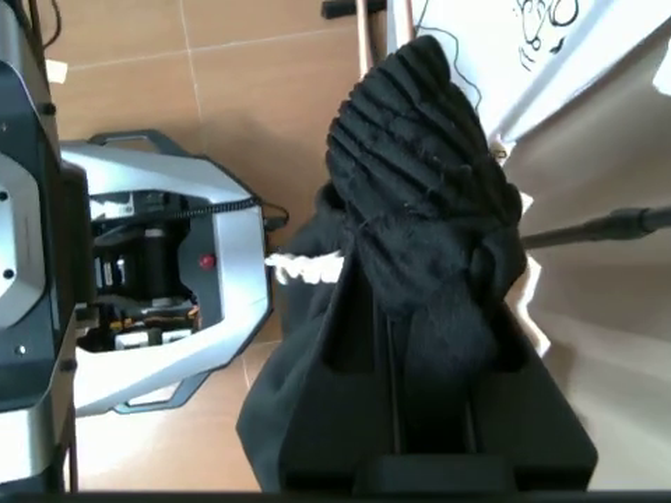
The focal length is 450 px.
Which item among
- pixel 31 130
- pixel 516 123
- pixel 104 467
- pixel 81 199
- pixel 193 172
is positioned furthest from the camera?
pixel 104 467

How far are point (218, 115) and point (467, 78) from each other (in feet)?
2.33

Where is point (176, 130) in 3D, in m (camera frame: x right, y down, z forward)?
(-0.426, -0.328, 1.256)

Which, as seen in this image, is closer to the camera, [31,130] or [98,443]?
[31,130]

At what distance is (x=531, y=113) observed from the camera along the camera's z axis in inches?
29.73

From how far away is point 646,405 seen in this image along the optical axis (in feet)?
2.57

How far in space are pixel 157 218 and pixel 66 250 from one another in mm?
609

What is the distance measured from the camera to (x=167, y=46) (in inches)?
49.81

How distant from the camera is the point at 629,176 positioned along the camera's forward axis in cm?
78.0

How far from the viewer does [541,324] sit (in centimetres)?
118.0

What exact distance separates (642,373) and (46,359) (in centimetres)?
96.0

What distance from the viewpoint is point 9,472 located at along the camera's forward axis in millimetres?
344

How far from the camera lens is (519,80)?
64.5cm

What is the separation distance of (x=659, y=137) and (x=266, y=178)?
2.982 ft

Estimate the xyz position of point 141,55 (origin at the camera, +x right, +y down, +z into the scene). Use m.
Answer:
(-0.522, -0.533, 1.262)

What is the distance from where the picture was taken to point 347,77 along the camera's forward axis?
4.182 feet

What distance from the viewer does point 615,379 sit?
0.90 m

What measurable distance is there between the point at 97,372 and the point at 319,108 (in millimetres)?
843

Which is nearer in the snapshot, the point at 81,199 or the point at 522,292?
the point at 81,199

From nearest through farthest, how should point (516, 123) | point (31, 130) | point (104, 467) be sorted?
point (31, 130) → point (516, 123) → point (104, 467)

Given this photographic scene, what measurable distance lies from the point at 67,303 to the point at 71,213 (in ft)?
0.35

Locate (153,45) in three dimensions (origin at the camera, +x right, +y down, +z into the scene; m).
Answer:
(-0.493, -0.562, 1.264)

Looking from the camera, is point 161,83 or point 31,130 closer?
point 31,130
